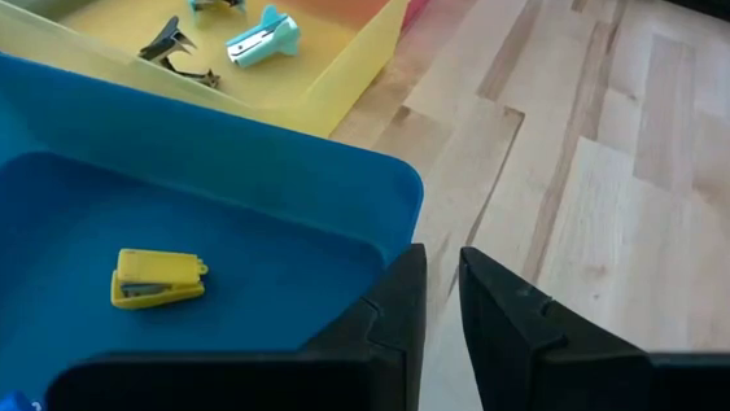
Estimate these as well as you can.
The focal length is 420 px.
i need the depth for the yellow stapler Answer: 192 mm
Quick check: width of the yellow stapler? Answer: 26 mm
